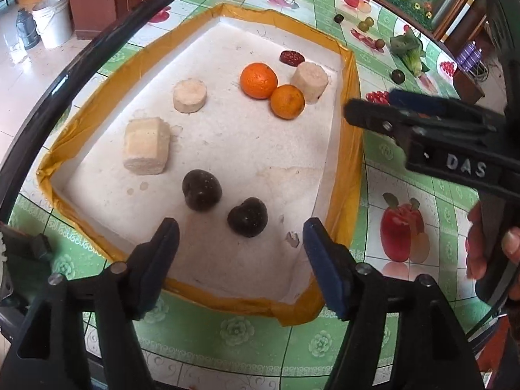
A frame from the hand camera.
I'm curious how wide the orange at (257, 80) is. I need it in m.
0.034 metres

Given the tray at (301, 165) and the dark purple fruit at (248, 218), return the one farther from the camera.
The tray

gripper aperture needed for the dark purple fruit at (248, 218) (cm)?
2.5 centimetres

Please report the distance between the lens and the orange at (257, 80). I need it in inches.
7.9 inches

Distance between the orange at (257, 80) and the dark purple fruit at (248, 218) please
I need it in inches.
4.9 inches

